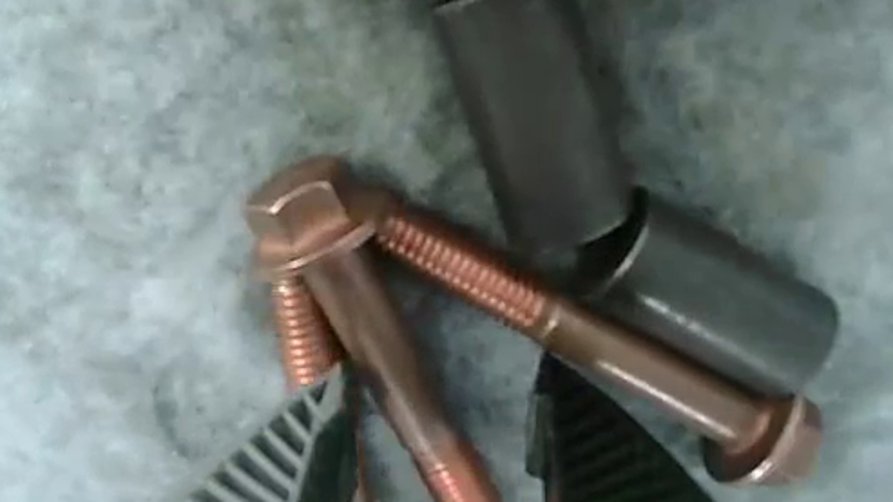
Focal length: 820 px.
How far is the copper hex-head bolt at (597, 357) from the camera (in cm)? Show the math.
Physical size ≈ 7.0 cm
Edges: (395, 256), (812, 464)
Apparent size = sqrt((812 - 395)^2 + (464 - 256)^2) = 466 px
Distance from the camera = focal length * physical size / apparent size = 820 * 7.0 / 466 = 12.3 cm
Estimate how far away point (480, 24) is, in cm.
10.4
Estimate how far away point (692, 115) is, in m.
0.12
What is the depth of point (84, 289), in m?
0.13
